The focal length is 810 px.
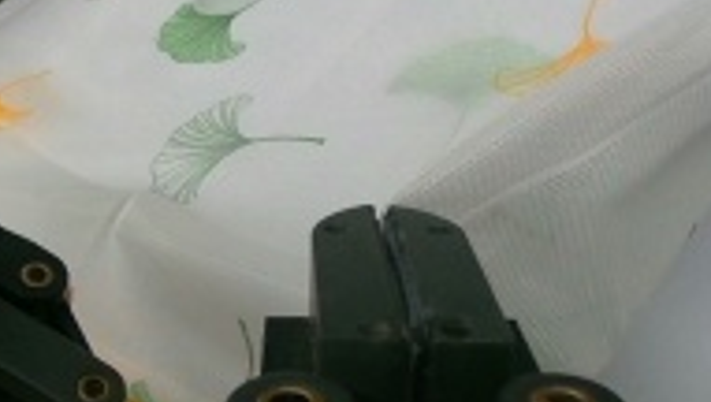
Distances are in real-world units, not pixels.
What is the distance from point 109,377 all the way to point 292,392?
0.153 feet

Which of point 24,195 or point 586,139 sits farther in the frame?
point 24,195

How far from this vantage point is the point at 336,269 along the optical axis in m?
0.113

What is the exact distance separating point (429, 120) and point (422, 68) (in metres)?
0.027

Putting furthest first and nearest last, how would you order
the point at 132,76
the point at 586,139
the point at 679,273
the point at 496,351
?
the point at 132,76, the point at 679,273, the point at 586,139, the point at 496,351

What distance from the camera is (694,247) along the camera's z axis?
0.644 ft

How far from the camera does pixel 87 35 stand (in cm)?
36.0

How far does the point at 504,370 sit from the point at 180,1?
296 millimetres

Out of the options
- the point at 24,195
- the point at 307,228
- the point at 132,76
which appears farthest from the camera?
the point at 132,76

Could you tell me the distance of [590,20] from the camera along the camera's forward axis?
0.265 m

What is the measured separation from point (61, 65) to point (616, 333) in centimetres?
26.6

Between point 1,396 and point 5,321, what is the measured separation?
0.99 inches

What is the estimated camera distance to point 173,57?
1.069 ft

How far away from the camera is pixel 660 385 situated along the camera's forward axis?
0.176 m

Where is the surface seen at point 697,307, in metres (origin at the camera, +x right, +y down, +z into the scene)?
(0.077, 0.024, 0.185)

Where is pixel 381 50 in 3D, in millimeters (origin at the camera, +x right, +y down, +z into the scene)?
(9, -53, 287)

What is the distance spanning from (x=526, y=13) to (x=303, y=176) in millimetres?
95

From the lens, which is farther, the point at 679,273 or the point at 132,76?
the point at 132,76

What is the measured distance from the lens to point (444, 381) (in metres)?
0.094

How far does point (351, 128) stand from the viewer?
0.263 metres

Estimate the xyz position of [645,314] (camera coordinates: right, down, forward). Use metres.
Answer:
(0.066, 0.026, 0.187)

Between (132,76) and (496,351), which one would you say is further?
(132,76)

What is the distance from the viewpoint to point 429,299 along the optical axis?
0.338 feet
